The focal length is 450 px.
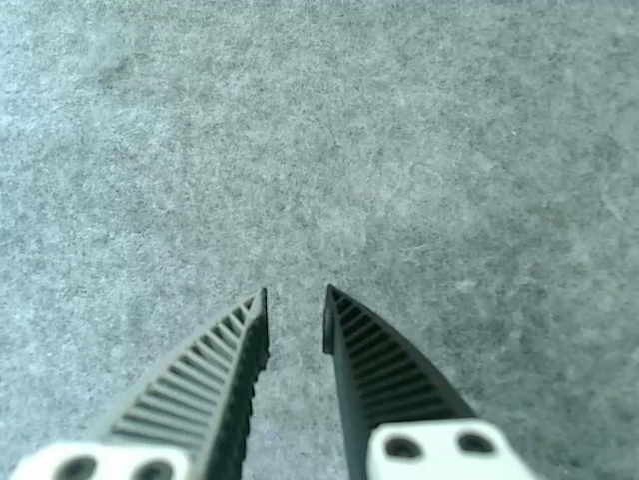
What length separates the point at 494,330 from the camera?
182 mm

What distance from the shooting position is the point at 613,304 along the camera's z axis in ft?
0.593

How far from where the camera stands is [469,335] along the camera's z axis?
18.2cm

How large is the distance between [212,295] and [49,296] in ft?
0.234

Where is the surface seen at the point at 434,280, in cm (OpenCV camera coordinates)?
(4.8, 1.6, 18.7)

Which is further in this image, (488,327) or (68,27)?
(68,27)

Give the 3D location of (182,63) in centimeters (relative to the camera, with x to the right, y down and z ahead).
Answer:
(-6.3, -8.3, 21.0)

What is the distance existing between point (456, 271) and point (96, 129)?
0.566 feet

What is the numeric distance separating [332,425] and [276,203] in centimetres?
9.4

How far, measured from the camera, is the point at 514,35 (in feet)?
0.662

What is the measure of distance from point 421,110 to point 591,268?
0.096 metres

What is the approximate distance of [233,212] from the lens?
19.7 cm

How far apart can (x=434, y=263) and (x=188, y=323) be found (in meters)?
0.106

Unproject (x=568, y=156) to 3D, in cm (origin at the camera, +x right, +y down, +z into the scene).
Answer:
(10.6, -3.6, 19.2)

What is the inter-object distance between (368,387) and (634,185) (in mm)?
163

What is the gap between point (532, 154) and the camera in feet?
0.633

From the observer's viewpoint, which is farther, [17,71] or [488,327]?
[17,71]

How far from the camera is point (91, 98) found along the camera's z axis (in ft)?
0.691

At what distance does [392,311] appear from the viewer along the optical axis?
0.186 m

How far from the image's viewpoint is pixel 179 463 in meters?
0.069
